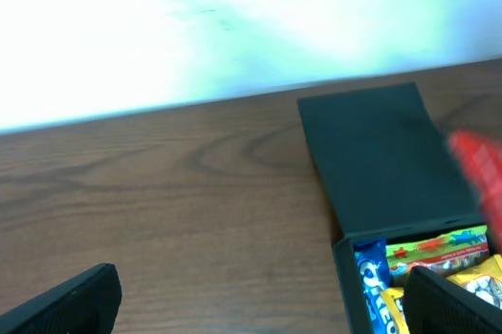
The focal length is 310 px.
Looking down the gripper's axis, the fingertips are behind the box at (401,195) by 261 mm.
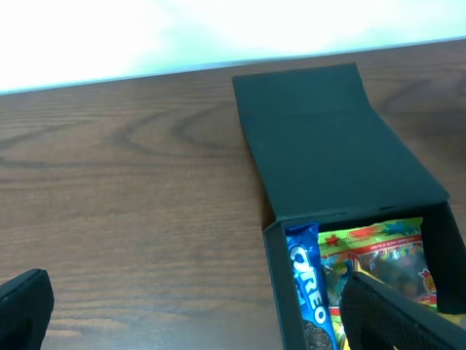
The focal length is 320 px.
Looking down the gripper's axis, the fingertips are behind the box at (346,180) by 266 mm.
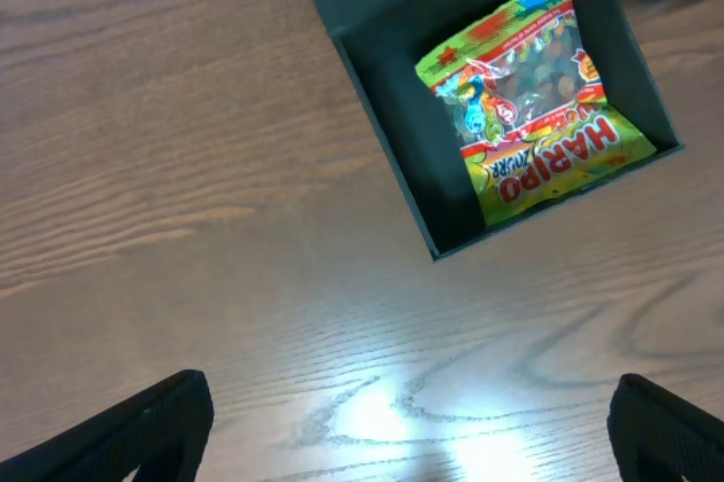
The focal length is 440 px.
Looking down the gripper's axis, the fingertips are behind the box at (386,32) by 300 mm.
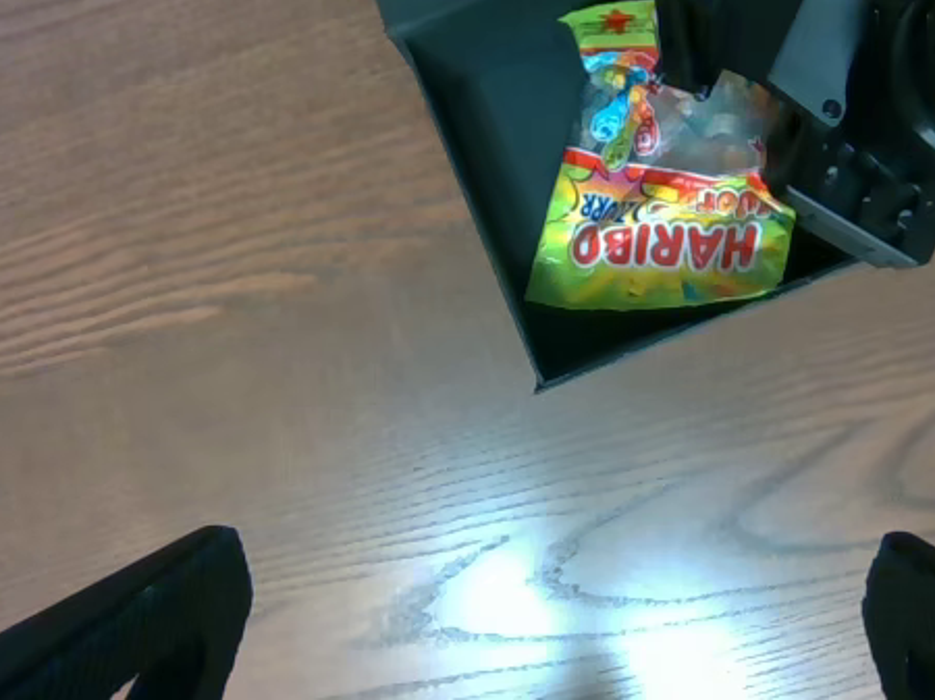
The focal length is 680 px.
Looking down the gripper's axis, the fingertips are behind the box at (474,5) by 274 mm.
